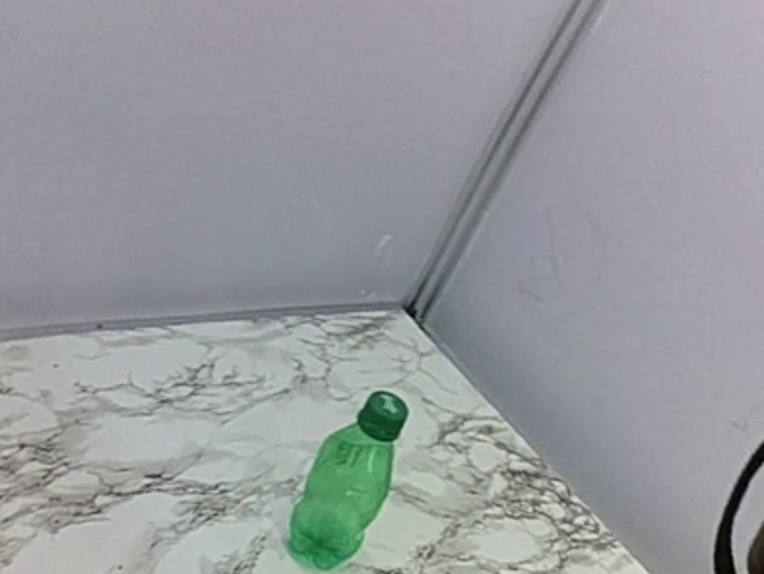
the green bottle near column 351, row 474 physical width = 5.6 centimetres
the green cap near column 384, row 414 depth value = 43.0 centimetres
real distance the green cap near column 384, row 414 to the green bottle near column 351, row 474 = 5.4 centimetres
